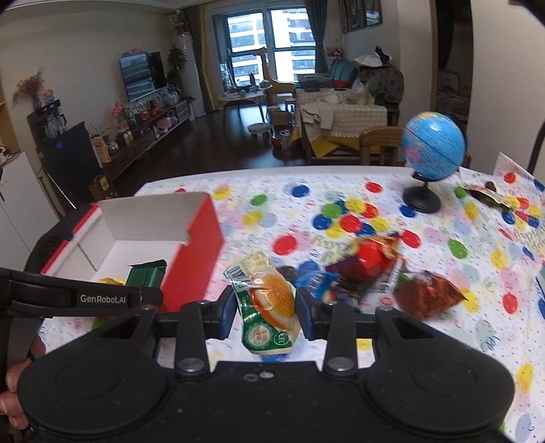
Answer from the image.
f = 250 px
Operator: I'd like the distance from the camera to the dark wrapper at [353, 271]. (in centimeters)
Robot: 31.9 cm.
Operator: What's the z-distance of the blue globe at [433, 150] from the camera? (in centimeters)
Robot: 37.0 cm.
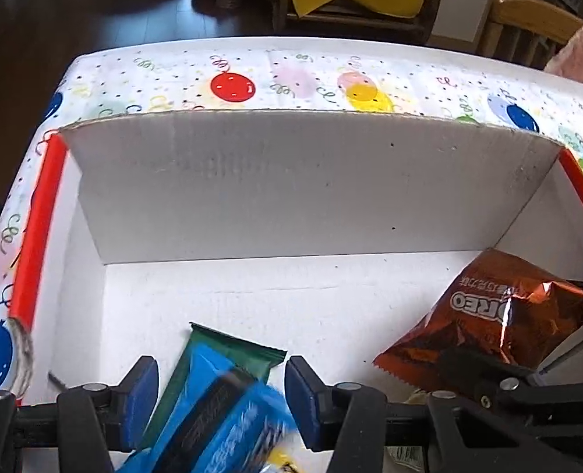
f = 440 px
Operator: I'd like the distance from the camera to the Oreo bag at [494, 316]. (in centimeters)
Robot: 16.7 cm.
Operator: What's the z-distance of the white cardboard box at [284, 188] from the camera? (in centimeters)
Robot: 22.5 cm.
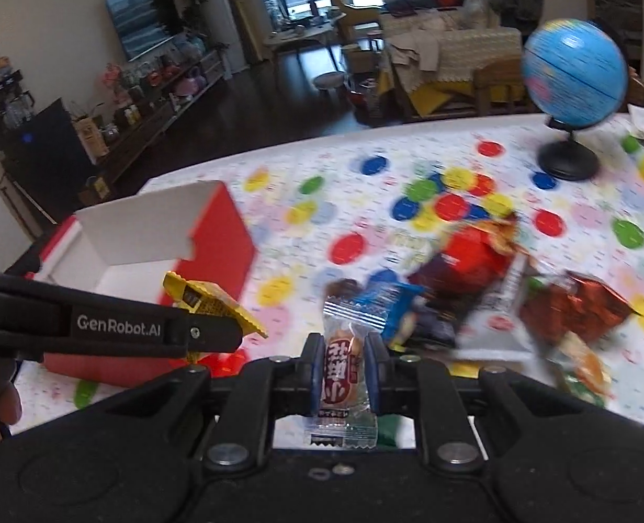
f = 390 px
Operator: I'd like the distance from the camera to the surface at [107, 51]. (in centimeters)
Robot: 262.0 cm.
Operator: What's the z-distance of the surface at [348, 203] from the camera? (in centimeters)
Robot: 50.9 cm.
